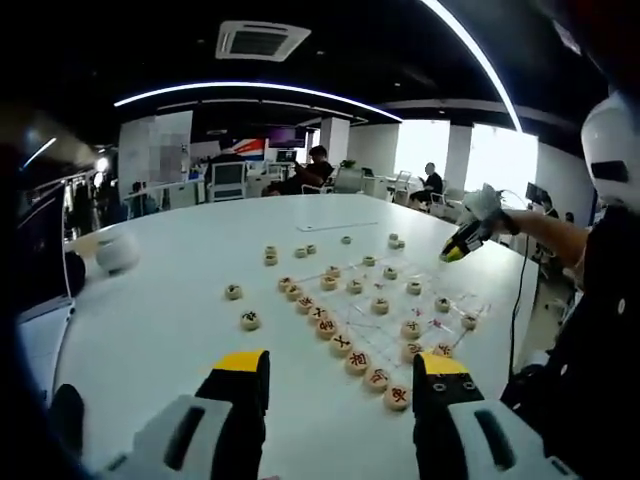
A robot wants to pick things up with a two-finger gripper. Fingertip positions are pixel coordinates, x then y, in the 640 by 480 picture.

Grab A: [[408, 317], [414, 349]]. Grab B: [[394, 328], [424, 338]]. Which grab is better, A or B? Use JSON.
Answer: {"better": "B", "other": "blocked"}

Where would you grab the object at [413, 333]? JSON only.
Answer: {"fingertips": [[393, 332], [425, 331]]}

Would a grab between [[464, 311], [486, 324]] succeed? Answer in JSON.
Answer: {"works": false, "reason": "misses"}

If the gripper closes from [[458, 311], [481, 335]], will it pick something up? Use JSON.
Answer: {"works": true}

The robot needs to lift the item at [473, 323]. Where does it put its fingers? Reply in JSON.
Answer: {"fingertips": [[456, 317], [480, 330]]}

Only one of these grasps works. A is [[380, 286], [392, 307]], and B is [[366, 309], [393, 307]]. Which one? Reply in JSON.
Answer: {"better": "B", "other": "slips"}

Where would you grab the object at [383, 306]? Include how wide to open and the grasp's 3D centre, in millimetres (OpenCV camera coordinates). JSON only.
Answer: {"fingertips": [[364, 306], [394, 307]], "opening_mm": 47, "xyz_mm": [66, 72, 305]}

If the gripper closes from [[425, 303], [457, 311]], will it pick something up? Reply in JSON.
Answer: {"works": true}

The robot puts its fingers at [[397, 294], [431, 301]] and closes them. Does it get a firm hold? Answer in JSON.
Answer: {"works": false, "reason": "misses"}

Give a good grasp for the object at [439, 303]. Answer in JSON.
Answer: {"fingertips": [[429, 301], [454, 311]]}

